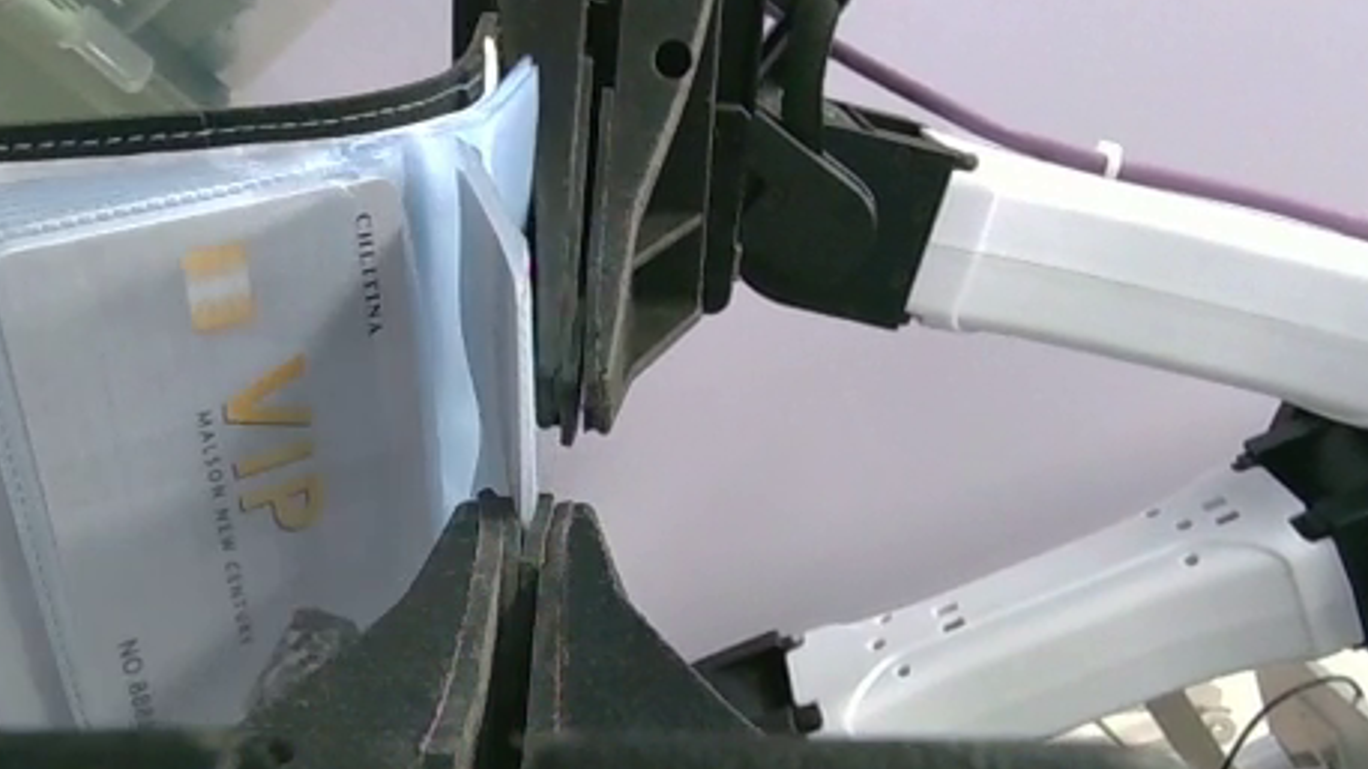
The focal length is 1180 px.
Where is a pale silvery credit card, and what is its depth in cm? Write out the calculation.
Pixel: (220, 402)
Edge pixels: (37, 487), (428, 431)
Span in pixels = √((428 - 37)² + (487 - 431)²) = 395 px
Physical span ≈ 5.3 cm
Depth = focal length × physical span / span in pixels = 1180 × 5.3 / 395 = 15.8 cm
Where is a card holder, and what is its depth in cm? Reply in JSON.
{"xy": [100, 336], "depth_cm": 14.9}
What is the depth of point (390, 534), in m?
0.174
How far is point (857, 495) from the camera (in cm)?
76.0
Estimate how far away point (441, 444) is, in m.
0.174
